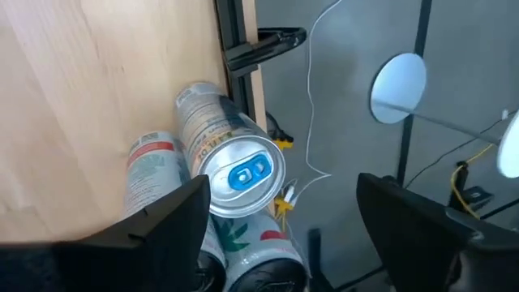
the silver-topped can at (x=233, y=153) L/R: left
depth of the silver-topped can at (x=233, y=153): 14.3 cm
